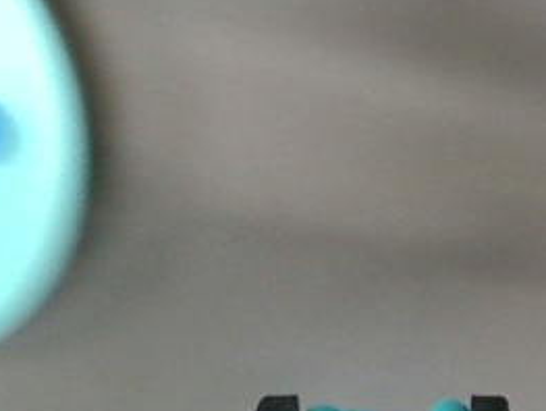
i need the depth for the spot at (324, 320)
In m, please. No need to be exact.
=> It's 0.30m away.
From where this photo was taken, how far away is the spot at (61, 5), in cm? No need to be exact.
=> About 27cm.
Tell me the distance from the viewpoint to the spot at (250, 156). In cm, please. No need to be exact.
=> I'd estimate 27cm.
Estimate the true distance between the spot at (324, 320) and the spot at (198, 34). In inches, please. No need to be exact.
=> Estimated: 4in.
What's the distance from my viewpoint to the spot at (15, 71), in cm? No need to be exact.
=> 27cm, roughly.
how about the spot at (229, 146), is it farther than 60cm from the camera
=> no
